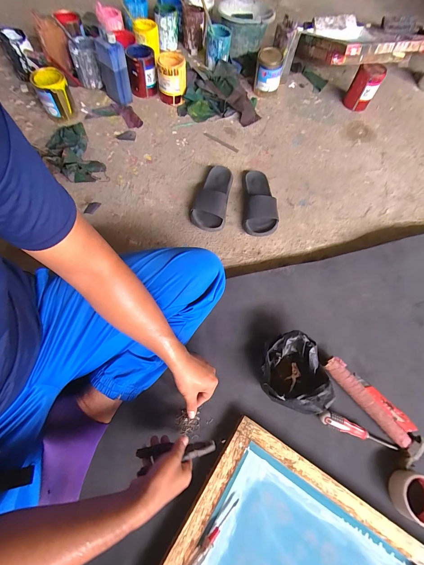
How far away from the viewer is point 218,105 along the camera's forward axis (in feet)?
3.242

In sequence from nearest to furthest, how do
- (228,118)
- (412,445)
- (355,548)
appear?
(355,548) < (412,445) < (228,118)

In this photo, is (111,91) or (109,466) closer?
(109,466)

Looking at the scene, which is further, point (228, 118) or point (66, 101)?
point (228, 118)

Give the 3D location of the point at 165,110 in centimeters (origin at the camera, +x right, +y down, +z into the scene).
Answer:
(-18.0, -66.2, 99.2)

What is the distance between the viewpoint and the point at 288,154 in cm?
98.9

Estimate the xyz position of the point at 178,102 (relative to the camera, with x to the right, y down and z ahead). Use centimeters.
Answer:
(-12.8, -69.8, 99.5)

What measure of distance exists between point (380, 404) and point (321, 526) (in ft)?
0.931

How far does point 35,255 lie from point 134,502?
14.93 inches

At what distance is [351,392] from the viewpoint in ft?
1.978

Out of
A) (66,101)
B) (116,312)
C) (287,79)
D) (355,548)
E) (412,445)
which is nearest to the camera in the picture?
(116,312)

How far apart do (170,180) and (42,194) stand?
61.7cm

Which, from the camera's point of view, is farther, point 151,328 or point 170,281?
point 170,281

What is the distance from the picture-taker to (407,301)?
72.7cm

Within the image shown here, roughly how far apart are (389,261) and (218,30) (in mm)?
1088

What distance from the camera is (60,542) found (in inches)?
12.37

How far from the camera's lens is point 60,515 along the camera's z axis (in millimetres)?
339

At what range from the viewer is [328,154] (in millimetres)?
996

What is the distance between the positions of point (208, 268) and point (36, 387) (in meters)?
0.384

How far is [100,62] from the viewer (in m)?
0.878

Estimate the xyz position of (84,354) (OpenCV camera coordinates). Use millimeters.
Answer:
(-254, 144, 512)

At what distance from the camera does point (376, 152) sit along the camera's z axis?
1002 millimetres

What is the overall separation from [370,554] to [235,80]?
4.763 feet
